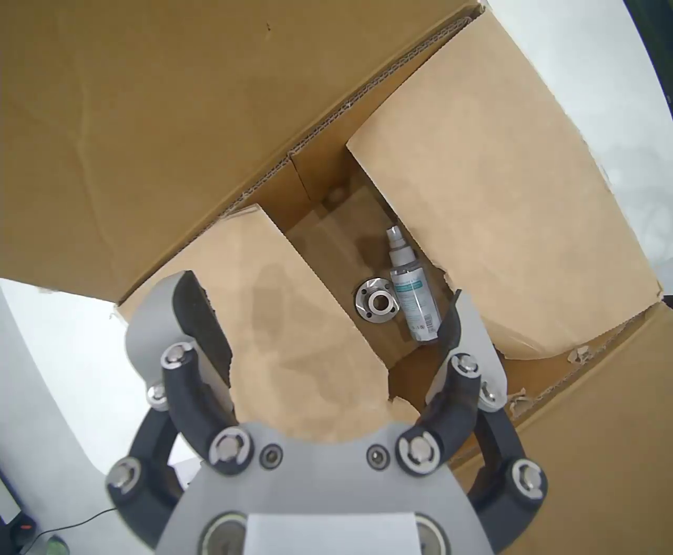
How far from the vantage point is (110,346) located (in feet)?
1.091

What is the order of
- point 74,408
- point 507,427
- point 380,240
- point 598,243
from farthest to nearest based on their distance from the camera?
point 74,408, point 380,240, point 598,243, point 507,427

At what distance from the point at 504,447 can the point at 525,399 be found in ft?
0.467

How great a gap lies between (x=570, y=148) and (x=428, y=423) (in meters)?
0.193

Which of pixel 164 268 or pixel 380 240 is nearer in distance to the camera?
pixel 164 268

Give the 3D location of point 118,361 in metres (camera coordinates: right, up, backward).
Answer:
(-0.292, -0.113, -0.336)

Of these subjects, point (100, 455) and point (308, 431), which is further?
point (100, 455)

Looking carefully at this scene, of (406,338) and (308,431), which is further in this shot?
(406,338)

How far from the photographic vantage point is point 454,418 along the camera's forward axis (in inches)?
2.62

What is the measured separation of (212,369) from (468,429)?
0.080 m

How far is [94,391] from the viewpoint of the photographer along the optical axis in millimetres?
345

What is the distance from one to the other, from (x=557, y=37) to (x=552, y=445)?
1.546 ft

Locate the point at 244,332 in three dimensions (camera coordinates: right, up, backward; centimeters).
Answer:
(-5.4, -3.4, -16.4)

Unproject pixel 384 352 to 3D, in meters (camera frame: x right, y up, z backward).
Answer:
(0.070, -0.088, -0.308)

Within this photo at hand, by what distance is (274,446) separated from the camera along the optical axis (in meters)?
0.061

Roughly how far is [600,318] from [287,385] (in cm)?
21.7

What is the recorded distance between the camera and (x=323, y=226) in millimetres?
292

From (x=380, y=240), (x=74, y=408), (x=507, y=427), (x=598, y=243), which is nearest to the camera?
(x=507, y=427)

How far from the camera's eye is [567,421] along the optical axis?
0.503 feet

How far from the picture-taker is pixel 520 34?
28.3cm

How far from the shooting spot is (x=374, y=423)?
0.162m

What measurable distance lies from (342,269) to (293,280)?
13.9cm

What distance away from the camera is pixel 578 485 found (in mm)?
141
